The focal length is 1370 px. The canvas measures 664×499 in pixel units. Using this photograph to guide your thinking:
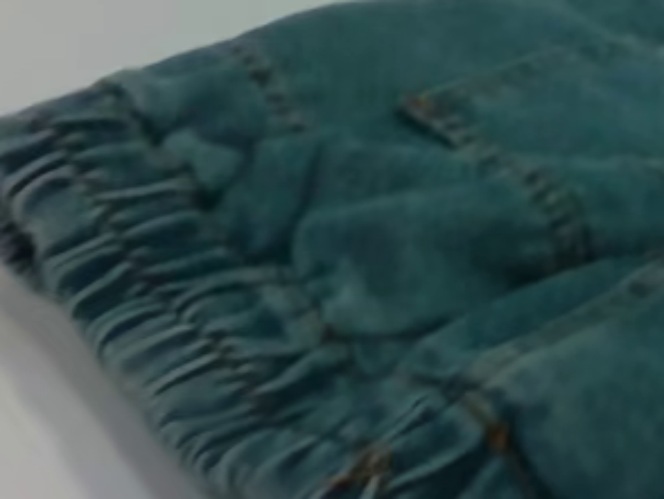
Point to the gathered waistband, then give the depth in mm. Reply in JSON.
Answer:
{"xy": [308, 418], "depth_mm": 278}

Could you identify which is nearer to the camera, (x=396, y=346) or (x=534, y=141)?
(x=396, y=346)

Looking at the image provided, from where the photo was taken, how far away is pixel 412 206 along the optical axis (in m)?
0.333

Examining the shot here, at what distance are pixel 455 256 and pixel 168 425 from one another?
0.270 ft

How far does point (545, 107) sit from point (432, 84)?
0.114ft

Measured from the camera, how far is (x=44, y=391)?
0.295 meters

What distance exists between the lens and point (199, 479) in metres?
0.276

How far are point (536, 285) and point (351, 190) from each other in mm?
58

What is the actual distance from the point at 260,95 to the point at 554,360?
0.128 meters

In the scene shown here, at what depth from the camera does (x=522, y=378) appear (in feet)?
0.899

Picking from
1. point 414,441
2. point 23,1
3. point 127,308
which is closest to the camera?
point 414,441

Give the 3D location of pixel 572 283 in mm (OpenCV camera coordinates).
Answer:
(54, 8, 309)

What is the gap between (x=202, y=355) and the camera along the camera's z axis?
11.51 inches

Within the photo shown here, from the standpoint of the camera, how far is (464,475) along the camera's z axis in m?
0.258

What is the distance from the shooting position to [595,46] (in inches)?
17.47

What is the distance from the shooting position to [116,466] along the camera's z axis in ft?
0.920

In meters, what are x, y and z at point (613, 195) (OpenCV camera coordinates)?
(0.071, -0.014, 0.341)

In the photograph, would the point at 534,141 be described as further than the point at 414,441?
Yes
